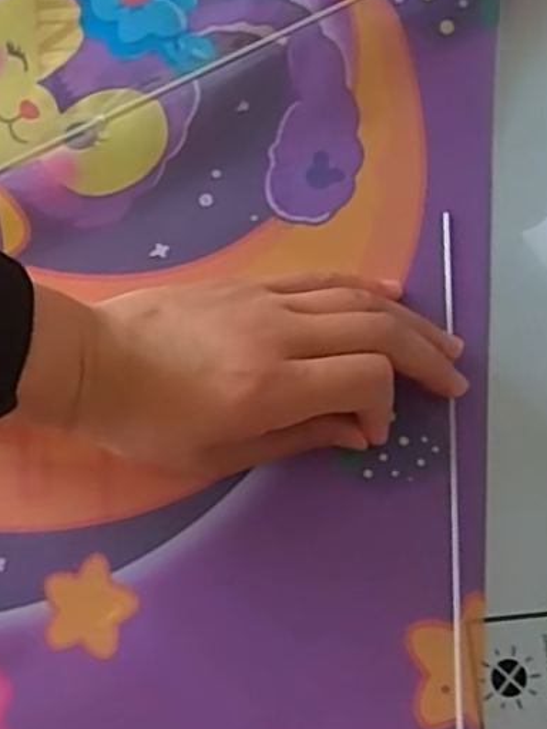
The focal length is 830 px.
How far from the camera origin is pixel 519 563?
0.332 metres

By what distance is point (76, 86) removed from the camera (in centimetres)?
38.0

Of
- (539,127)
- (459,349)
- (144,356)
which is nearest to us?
(144,356)

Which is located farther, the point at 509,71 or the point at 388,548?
the point at 509,71

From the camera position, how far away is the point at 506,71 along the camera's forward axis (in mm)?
386

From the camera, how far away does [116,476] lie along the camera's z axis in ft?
1.108

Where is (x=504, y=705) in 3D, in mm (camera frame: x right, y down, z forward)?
(91, 134, 316)

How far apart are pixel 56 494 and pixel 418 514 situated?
0.148m

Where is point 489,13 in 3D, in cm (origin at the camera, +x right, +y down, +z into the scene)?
(9.9, -16.1, 39.2)

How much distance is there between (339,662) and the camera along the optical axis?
32.2 centimetres

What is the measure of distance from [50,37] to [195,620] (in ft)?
0.878

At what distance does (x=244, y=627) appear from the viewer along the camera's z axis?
12.78 inches

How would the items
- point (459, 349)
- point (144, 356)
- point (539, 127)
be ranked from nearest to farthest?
1. point (144, 356)
2. point (459, 349)
3. point (539, 127)

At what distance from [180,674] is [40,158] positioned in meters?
0.228

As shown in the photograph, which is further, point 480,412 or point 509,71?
point 509,71

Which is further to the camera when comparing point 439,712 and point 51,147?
point 51,147

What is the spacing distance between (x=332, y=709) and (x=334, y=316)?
0.153 m

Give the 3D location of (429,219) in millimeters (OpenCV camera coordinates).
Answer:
(69, -63, 368)

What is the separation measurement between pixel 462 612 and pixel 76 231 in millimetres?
229

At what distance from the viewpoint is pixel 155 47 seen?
0.386 m

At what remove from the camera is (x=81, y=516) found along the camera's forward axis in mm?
334

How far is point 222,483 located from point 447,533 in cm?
9.4

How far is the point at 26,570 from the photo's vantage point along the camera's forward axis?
0.328 m
